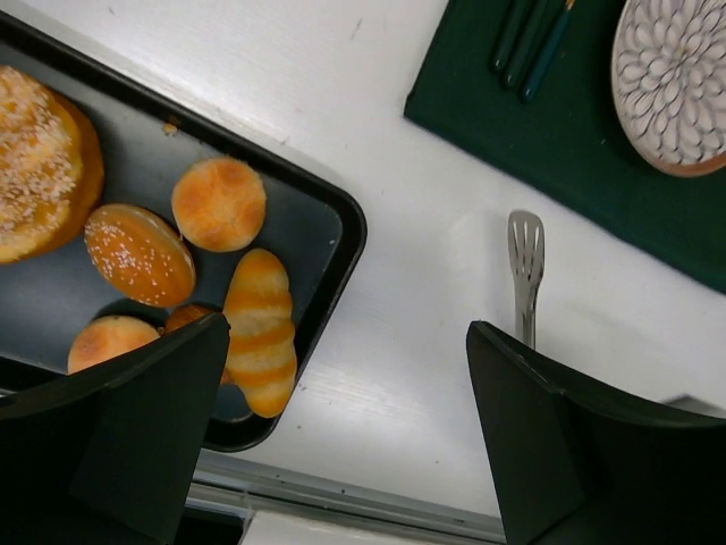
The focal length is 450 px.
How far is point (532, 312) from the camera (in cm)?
44.8
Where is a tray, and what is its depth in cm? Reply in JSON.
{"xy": [340, 244], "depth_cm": 37.8}
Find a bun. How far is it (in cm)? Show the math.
Pixel: (219, 202)
Edge pixels: (171, 204), (266, 204)
Apparent span = 266 - 171 = 95 px
Actual span: about 6.5 cm
Distance = focal length * actual span / apparent span = 450 * 6.5 / 95 = 30.8 cm
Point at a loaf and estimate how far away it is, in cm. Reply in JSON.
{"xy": [40, 170], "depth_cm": 23.7}
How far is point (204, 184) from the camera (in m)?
0.306
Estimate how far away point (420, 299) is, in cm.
41.4
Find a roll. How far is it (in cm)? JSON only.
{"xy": [261, 329], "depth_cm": 33.0}
